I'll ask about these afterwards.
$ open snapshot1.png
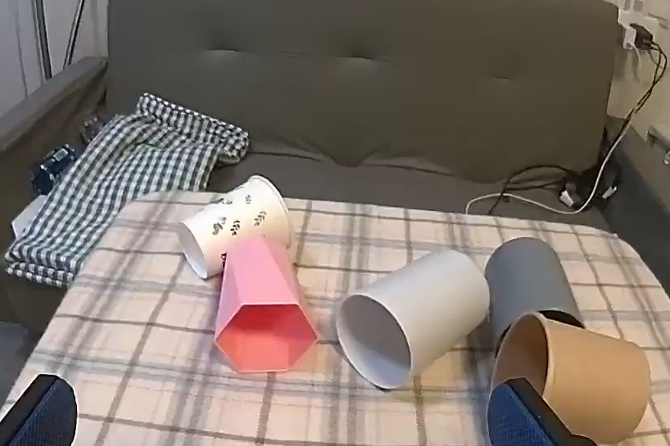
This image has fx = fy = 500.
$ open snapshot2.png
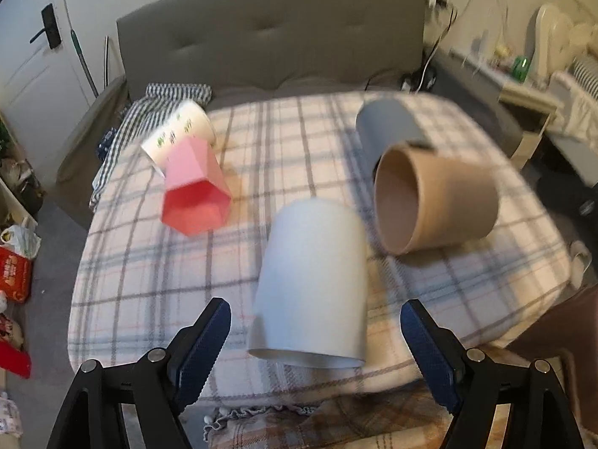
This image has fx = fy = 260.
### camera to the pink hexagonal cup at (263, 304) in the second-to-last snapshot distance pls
Relative to the camera, the pink hexagonal cup at (263, 304) in the second-to-last snapshot sits at a depth of 31.7 cm.

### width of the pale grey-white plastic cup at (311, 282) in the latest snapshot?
The real-world width of the pale grey-white plastic cup at (311, 282) in the latest snapshot is close to 5.8 cm.

